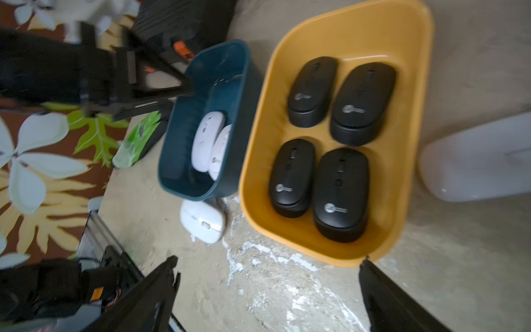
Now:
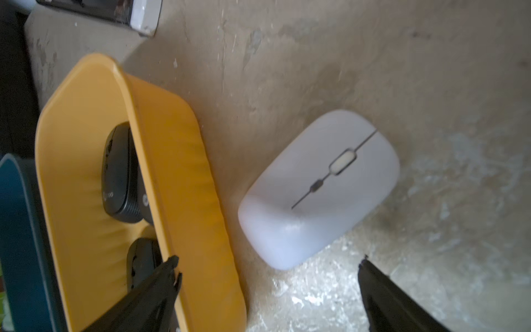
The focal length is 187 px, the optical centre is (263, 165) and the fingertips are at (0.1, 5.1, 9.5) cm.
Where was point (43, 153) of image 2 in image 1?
[281, 49]
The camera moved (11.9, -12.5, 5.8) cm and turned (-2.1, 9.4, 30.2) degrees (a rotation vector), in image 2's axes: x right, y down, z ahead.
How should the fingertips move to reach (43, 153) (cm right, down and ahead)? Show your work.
Match in image 1: (281, 49)
Lens distortion: small
Corrected for the turn = (281, 49) rotated by (2.1, -9.4, -30.2) degrees = (186, 52)
Disparity in x = 186 - 43 = 143 px
Pixels from centre = 186 - 263 = -77 px
Depth = (focal length · move right - pixels from centre · move ahead) / disparity = (187 · 11.9 - (-77) · 5.8) / 143 = (2225.3 - (-446.6)) / 143 = 2671.9 / 143 = 18.7 cm
Right of the camera = (x - centre x) · depth / focal length = (43 - 263) · 18.7 / 187 = -22.0 cm
Down from the camera = (y - centre y) · depth / focal length = (153 - 165) · 18.7 / 187 = -1.2 cm
Offset = (right, down, depth) - fingertips = (-22.0, -1.2, 18.7) - (0.1, 5.1, 9.5) = (-22.1, -6.3, 9.2) cm
If I closed now, would that point be between the fingertips? no
